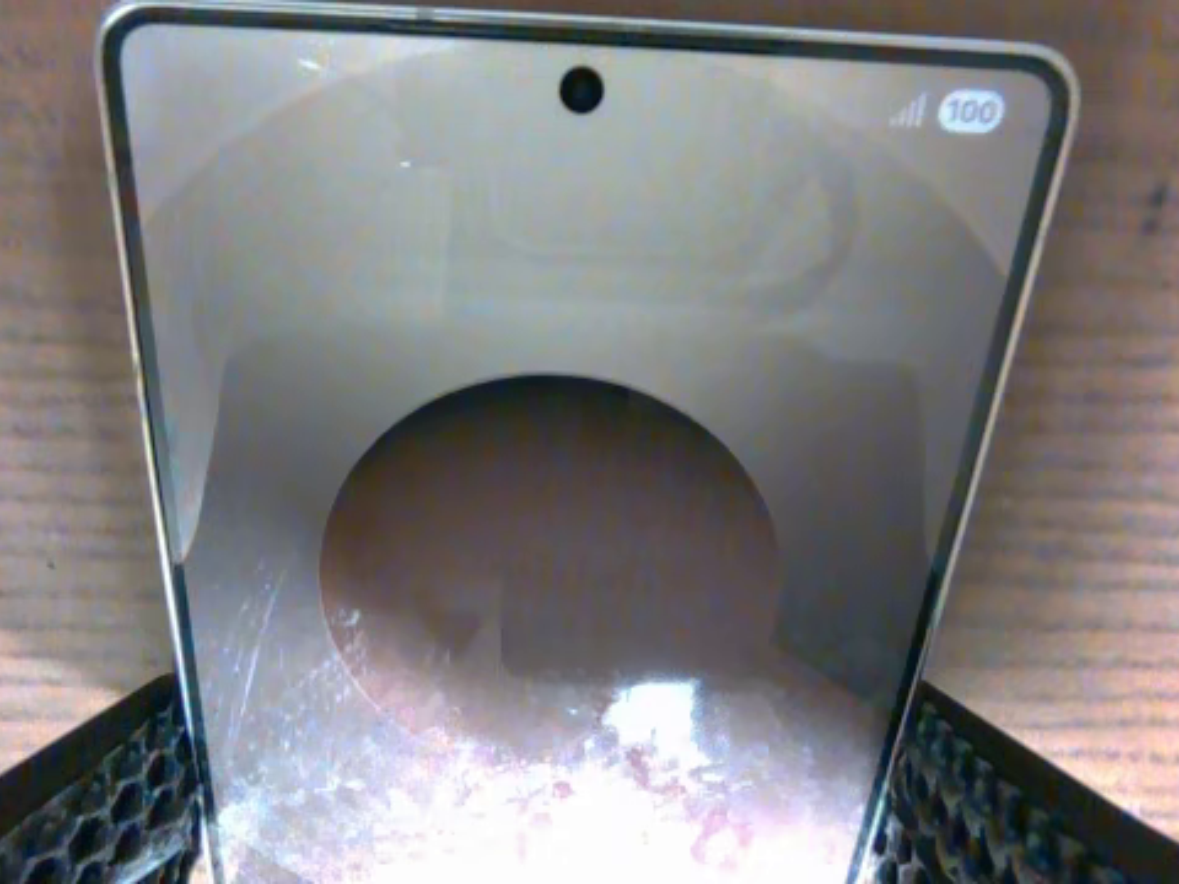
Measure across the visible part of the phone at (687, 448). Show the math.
Physical size ≈ 8.3 cm
Edges: (145, 441), (983, 452)
Size in pixels = sqrt((983 - 145)^2 + (452 - 441)^2) = 838 px
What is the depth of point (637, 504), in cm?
8.0
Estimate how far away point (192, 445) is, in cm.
7.7
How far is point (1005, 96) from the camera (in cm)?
6.7
